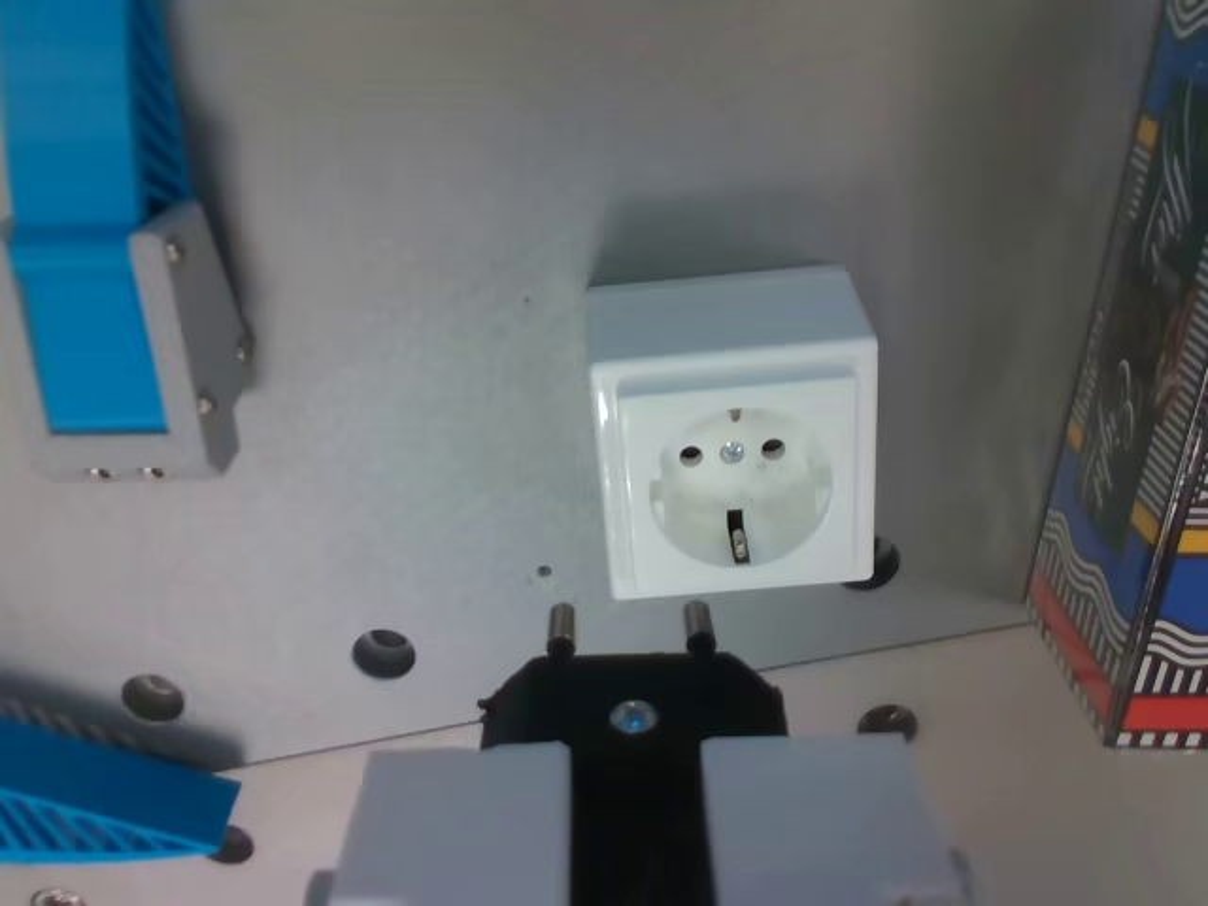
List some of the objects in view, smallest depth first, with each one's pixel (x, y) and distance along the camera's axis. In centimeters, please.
blue plastic part: [95, 140]; 23.5 cm
blue and gray bracket: [123, 333]; 24.2 cm
white power socket: [735, 416]; 24.3 cm
colorful patterned box: [1118, 591]; 26.5 cm
blue plastic part: [63, 799]; 31.5 cm

